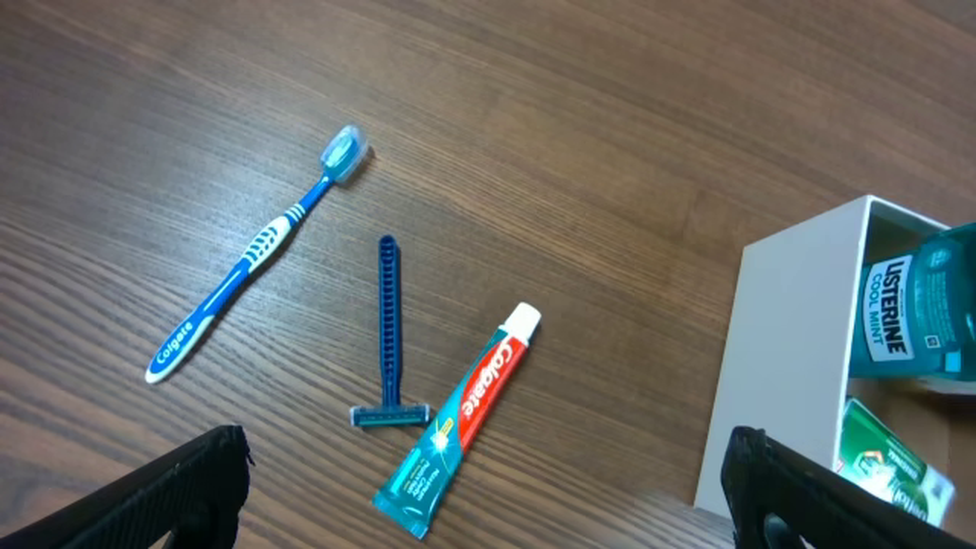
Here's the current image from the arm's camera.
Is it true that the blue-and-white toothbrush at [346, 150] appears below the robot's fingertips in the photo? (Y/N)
N
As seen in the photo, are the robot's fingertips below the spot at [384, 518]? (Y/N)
N
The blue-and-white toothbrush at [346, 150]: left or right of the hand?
left
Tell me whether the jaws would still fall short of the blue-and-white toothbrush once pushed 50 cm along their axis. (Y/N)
N
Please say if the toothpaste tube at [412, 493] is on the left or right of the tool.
left
